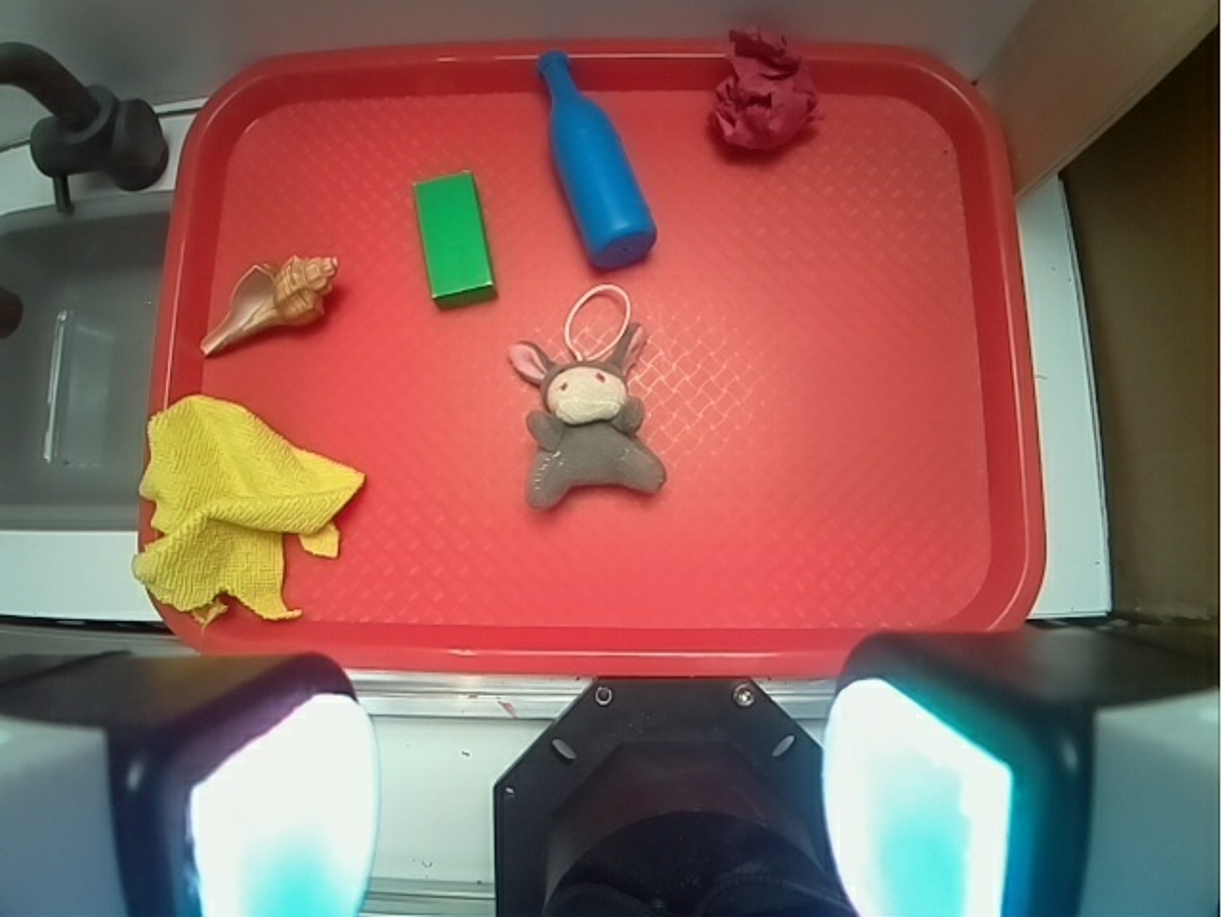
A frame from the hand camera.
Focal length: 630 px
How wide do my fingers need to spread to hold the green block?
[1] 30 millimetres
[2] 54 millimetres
1

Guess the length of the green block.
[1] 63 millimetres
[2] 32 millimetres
1

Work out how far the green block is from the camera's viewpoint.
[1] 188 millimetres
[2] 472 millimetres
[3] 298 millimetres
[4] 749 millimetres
3

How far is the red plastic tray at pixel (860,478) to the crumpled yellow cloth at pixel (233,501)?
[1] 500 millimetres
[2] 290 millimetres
2

